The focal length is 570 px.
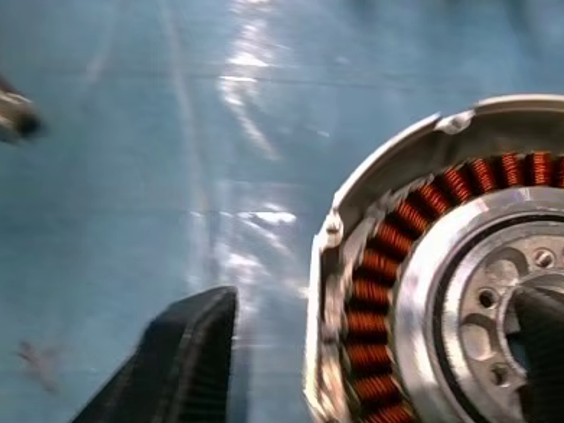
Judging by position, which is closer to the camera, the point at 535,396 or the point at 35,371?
the point at 535,396

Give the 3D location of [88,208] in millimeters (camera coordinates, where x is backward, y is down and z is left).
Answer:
(-135, 0, 45)

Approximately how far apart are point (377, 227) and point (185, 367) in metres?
0.051

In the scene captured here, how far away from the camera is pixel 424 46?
0.538 feet

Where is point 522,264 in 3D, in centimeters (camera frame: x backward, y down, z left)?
(-10.9, 1.1, -4.7)

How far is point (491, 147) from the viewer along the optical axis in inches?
4.72

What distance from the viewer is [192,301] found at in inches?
4.04

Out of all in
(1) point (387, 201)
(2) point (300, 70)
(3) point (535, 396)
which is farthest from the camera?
(2) point (300, 70)

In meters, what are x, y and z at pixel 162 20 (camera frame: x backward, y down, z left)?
(-0.165, -0.053, 0.033)

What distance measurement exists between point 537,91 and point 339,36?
5.8 centimetres

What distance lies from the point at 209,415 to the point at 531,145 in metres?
0.086

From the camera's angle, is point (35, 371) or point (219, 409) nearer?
point (219, 409)

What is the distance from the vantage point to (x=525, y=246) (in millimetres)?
109

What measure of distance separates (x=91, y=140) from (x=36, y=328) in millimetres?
48

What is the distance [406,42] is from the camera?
0.540 feet

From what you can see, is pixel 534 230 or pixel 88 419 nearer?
pixel 88 419

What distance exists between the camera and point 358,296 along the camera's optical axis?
10.5cm

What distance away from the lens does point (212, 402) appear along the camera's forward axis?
3.49 inches

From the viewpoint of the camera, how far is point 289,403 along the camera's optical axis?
115 millimetres

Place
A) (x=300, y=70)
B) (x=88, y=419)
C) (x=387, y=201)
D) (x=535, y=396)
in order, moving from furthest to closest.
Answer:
(x=300, y=70) > (x=387, y=201) > (x=535, y=396) > (x=88, y=419)

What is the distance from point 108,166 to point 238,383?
6.1 centimetres

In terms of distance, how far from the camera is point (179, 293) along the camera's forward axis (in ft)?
0.413

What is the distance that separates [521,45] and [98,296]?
13.5cm
